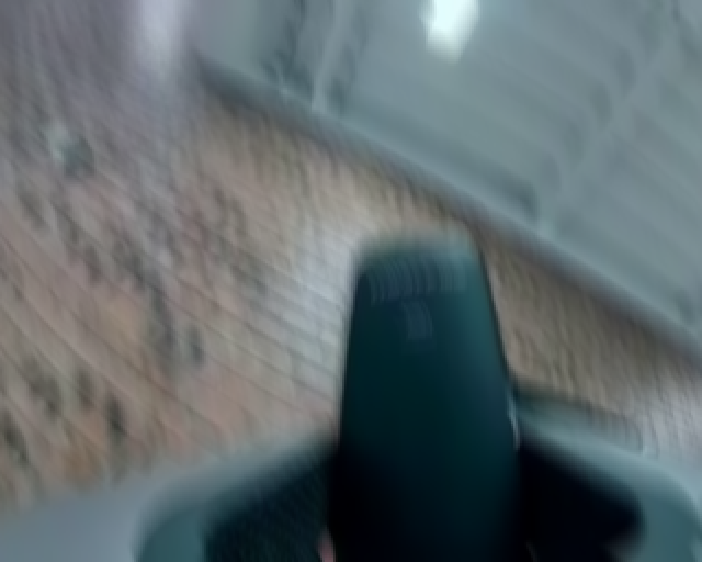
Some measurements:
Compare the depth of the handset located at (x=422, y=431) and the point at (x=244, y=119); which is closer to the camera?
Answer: The handset located at (x=422, y=431).
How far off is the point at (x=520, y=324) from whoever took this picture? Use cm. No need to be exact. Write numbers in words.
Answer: One hundred fifteen centimetres.
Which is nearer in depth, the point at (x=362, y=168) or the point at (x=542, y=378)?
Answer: The point at (x=542, y=378).
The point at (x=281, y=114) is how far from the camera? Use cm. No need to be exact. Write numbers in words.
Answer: One hundred sixty-three centimetres.
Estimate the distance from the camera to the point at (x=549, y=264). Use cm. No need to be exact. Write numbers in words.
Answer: One hundred forty-nine centimetres.
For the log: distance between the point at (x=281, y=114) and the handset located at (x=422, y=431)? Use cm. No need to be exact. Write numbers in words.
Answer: One hundred eighty-two centimetres.
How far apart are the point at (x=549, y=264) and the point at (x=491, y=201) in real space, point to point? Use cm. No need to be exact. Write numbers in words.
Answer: Forty-eight centimetres.
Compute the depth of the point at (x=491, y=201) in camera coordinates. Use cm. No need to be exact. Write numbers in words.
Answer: One hundred seventy-one centimetres.
